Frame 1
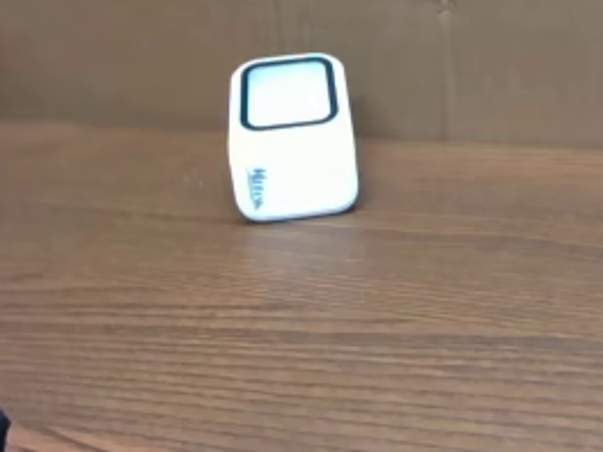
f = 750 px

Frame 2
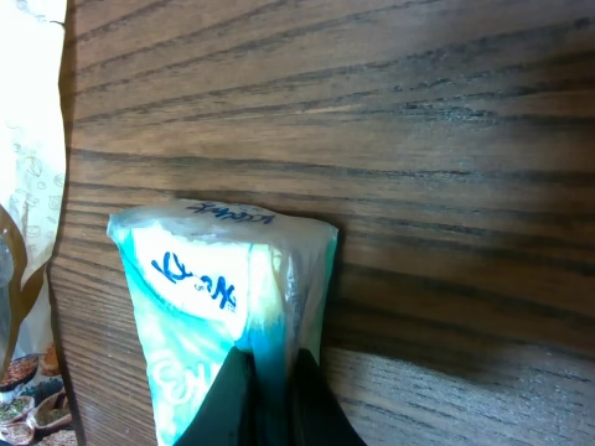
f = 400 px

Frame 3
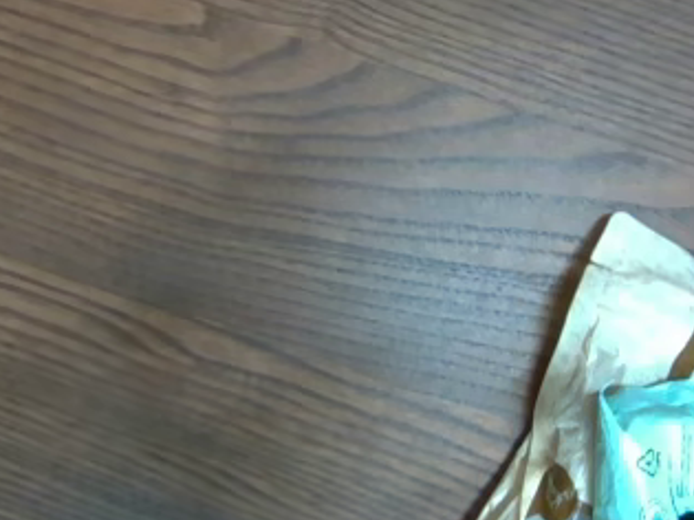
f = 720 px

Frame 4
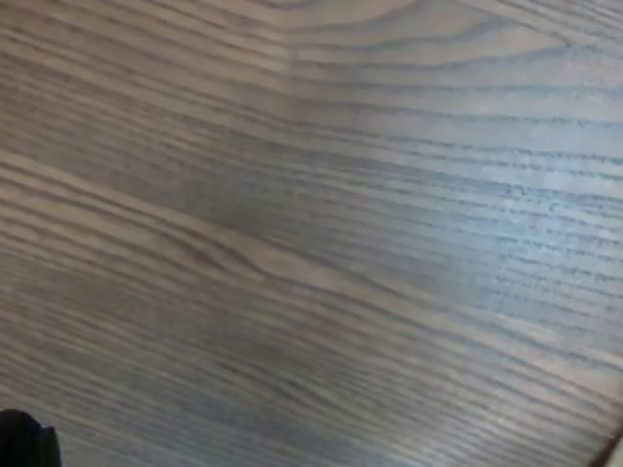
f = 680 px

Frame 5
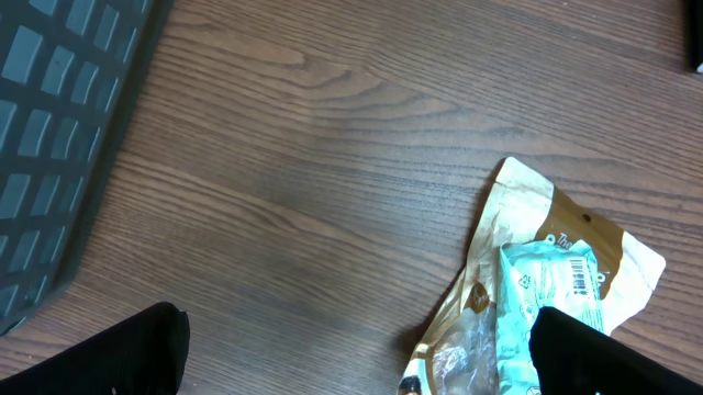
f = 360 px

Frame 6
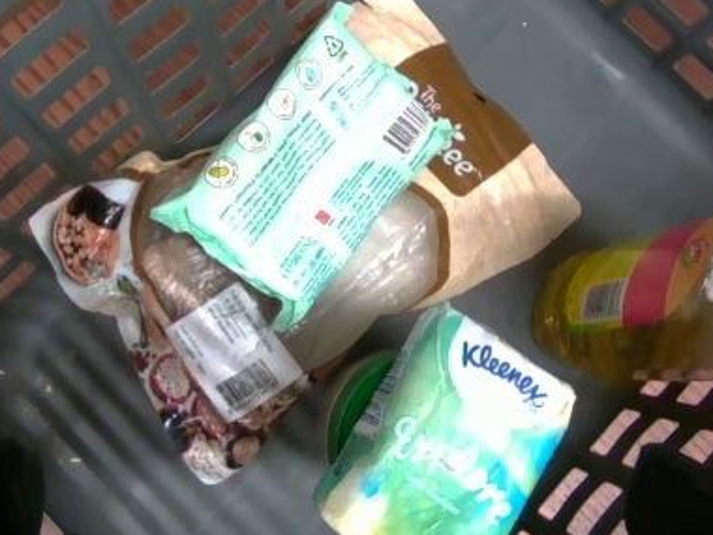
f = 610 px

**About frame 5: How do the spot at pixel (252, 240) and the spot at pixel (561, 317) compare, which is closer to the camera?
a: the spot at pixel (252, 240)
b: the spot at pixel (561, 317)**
b

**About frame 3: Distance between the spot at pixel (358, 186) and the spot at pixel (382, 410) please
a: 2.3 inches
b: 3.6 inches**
b

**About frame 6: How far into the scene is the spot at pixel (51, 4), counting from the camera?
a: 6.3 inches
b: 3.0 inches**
a

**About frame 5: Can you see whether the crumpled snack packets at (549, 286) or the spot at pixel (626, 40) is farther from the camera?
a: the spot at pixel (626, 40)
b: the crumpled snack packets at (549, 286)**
a

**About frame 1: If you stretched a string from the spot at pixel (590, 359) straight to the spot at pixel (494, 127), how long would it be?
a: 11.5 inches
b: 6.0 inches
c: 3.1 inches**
a

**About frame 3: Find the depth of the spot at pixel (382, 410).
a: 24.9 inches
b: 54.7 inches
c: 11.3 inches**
c

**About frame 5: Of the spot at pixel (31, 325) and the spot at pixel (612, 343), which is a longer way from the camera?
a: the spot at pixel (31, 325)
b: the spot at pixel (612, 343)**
a

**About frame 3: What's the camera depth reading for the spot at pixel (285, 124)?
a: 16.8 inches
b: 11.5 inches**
b

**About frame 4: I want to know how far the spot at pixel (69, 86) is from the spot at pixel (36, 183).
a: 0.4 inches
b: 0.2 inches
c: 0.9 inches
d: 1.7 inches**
d

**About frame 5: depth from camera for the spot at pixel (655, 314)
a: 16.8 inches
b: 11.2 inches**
b

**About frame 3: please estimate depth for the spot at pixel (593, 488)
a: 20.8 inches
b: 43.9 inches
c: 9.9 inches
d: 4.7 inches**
c

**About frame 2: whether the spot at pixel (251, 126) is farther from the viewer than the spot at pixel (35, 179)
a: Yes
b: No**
b

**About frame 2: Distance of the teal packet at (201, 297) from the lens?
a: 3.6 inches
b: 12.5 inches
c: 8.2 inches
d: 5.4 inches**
a

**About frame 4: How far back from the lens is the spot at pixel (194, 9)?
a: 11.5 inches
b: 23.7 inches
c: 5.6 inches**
a

